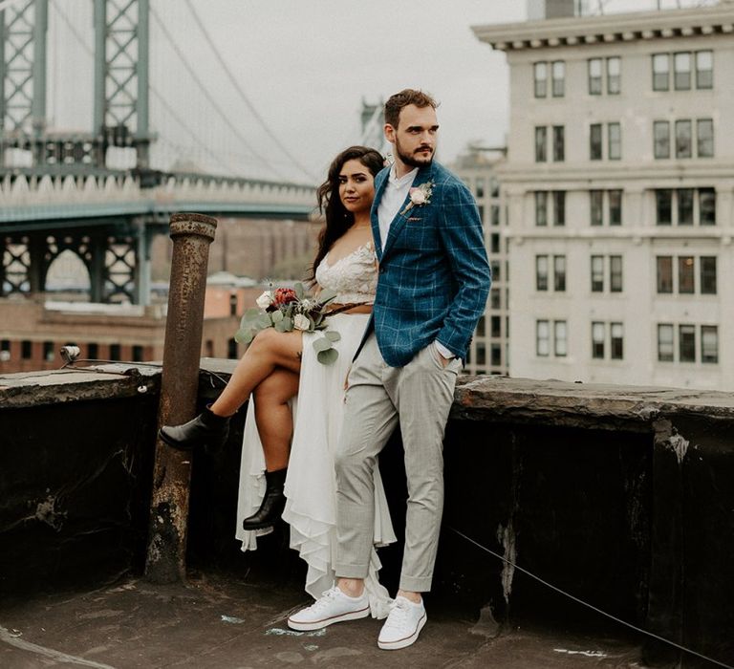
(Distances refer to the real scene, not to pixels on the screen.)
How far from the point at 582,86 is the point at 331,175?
118ft

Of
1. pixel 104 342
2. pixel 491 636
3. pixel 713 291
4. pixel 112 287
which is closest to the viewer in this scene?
pixel 491 636

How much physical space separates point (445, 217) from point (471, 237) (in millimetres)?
104

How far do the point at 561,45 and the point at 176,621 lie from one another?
36.7 metres

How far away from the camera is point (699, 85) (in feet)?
120

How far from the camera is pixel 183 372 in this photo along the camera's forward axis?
386 cm

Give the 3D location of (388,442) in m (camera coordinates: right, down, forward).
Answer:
(0.08, 0.38, 3.55)

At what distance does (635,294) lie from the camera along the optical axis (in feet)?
122

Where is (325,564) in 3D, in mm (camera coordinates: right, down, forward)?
(-141, 778, 3430)

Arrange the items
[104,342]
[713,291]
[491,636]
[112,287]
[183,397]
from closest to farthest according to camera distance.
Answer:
[491,636]
[183,397]
[713,291]
[104,342]
[112,287]

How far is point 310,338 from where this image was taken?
350 centimetres

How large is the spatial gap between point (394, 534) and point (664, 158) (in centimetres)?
3629

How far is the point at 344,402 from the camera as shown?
3473mm

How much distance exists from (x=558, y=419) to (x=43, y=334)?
4389 cm

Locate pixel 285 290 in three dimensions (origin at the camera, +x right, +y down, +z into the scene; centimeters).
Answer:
(-29, -16, 364)

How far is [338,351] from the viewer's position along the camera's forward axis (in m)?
3.51

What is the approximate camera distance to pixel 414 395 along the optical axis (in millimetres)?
3209

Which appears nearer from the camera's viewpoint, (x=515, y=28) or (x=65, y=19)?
(x=515, y=28)

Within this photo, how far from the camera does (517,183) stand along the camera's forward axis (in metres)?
38.5

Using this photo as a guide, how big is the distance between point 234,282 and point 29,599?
62.0 m

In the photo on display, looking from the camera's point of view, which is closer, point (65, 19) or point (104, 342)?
point (104, 342)

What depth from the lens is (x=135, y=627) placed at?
332cm

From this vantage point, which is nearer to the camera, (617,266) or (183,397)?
(183,397)
